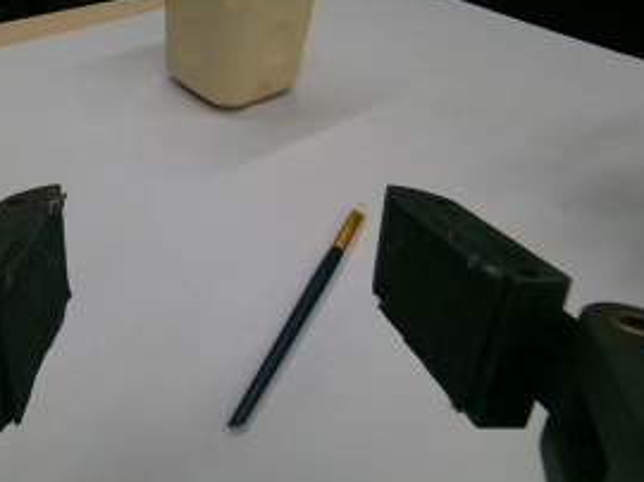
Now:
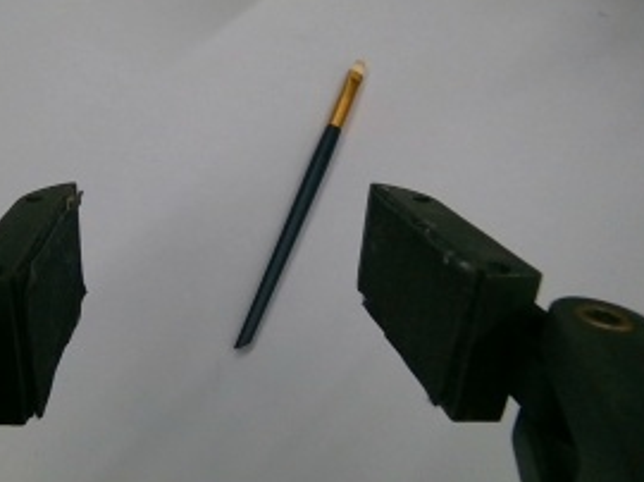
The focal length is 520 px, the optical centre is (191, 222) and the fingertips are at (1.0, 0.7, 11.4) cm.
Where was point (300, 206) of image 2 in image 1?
[303, 306]
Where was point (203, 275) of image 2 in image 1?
[203, 354]
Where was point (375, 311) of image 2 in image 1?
[393, 316]
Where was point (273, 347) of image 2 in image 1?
[268, 431]
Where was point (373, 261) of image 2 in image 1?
[390, 264]
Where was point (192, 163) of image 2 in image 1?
[203, 259]
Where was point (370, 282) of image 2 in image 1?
[388, 286]
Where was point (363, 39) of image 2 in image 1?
[366, 190]
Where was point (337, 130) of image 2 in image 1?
[340, 251]
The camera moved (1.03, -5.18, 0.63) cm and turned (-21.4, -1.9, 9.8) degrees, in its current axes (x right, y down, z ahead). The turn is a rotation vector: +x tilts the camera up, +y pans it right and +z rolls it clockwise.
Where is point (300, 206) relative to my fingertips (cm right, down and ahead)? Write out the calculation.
Match in image 1: (303, 306)
Lens distortion: small
With the camera's turn undone = (303, 306) rotated by (21.4, 1.9, -9.8) degrees = (319, 88)
Shift in y = 88 - 206 = -118 px
Pixels from centre = 88 - 222 = -134 px
Depth = (focal length * move down - pixels from centre * move ahead) / shift = (520 * (-5.18) - (-134) * 0.63) / (-118) = (-2693.6 - (-84.42)) / (-118) = -2609.18 / (-118) = 22.1 cm
Right of the camera = (x - centre x) * depth / focal length = (300 - 191) * 22.1 / 520 = 4.6 cm
Down from the camera = (y - centre y) * depth / focal length = (206 - 222) * 22.1 / 520 = -0.7 cm
Offset = (right, down, depth) - fingertips = (4.6, -0.7, 22.1) - (1.0, 0.7, 11.4) = (3.6, -1.4, 10.7) cm
Is that point where the fingertips would close? no
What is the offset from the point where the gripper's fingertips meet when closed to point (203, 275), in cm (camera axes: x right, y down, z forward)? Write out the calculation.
Match in image 1: (203, 354)
Lens distortion: small
With the camera's turn undone = (203, 354) rotated by (21.4, 1.9, -9.8) degrees = (225, 152)
Shift in y = 152 - 275 = -123 px
Pixels from centre = 152 - 222 = -70 px
Depth = (focal length * move down - pixels from centre * move ahead) / shift = (520 * (-5.18) - (-70) * 0.63) / (-123) = (-2693.6 - (-44.1)) / (-123) = -2649.5 / (-123) = 21.5 cm
Right of the camera = (x - centre x) * depth / focal length = (203 - 191) * 21.5 / 520 = 0.5 cm
Down from the camera = (y - centre y) * depth / focal length = (275 - 222) * 21.5 / 520 = 2.2 cm
Offset = (right, down, depth) - fingertips = (0.5, 2.2, 21.5) - (1.0, 0.7, 11.4) = (-0.5, 1.5, 10.1) cm
Is that point where the fingertips would close? no
